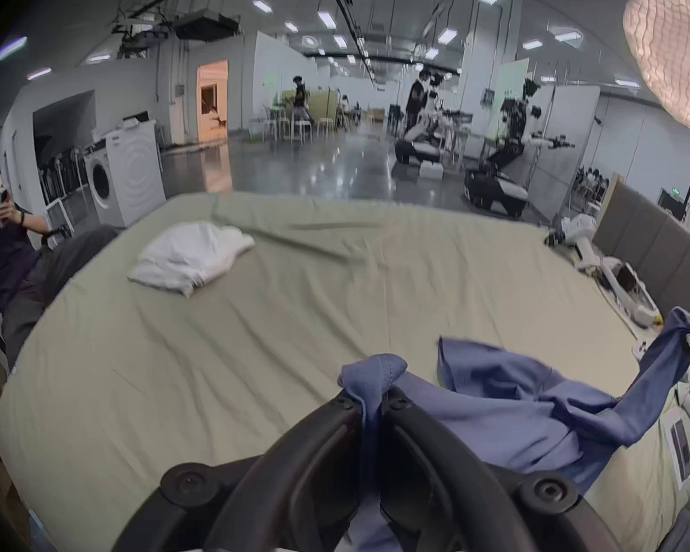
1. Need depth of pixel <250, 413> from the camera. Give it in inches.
Roughly 10.6 inches from the viewpoint.
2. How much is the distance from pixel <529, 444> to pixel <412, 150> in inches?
roughly 150.0 inches
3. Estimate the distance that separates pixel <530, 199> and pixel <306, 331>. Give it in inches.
About 141.7 inches.
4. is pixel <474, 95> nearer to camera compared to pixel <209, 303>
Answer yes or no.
no
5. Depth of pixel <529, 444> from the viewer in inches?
Looks like 7.1 inches.
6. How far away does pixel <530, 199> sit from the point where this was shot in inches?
Roughly 103.4 inches from the viewpoint.
